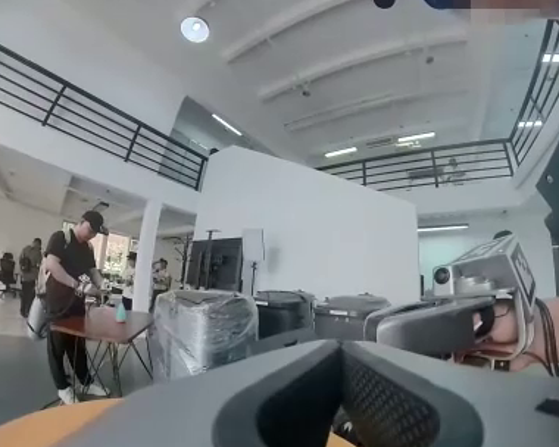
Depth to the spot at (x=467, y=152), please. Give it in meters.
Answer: approx. 3.48m
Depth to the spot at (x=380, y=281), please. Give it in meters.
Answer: approx. 2.44m
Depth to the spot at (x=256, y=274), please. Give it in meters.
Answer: approx. 3.42m
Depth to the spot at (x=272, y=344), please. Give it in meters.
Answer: approx. 1.15m
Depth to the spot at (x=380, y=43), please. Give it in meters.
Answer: approx. 4.14m
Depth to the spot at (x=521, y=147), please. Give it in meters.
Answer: approx. 2.45m
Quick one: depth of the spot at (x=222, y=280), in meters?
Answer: approx. 3.40m
